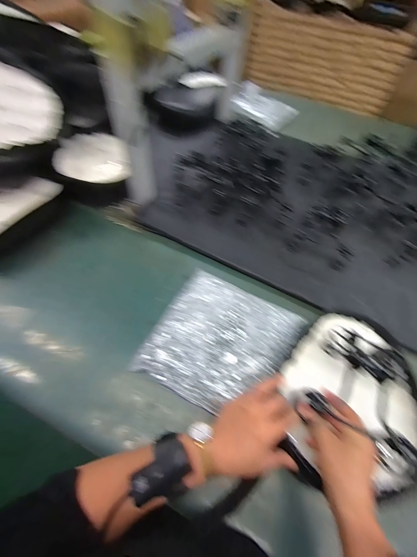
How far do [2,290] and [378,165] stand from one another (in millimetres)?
1105

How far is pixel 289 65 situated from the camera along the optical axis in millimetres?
1653

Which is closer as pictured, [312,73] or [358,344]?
[358,344]

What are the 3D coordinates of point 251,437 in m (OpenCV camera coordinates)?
(0.057, 0.210, 0.316)

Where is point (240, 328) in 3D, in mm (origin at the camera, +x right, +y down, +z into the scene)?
(63, 97, 466)

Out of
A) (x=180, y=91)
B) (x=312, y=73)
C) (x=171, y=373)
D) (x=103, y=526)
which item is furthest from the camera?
(x=312, y=73)

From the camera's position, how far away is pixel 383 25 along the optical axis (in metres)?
1.434

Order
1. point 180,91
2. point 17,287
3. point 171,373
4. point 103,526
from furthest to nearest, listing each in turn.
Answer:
point 180,91 > point 17,287 > point 171,373 > point 103,526

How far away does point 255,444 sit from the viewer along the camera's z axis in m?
0.314

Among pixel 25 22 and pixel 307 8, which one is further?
pixel 307 8

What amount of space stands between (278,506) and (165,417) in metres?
0.248

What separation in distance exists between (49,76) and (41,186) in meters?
0.388

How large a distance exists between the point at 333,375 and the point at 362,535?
19.3cm

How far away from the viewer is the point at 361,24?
1404mm

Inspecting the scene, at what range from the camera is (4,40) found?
637 mm

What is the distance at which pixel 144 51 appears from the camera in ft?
1.357

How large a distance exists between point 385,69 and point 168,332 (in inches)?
81.56

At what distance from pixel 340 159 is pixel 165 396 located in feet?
2.771

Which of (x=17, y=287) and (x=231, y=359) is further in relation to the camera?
(x=17, y=287)

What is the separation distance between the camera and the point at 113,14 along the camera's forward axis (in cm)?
36.6

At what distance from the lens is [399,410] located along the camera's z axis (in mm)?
352

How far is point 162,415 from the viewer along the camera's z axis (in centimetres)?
39.7

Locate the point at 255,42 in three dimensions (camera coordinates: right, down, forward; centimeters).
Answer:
(31.2, -157.5, 159.9)
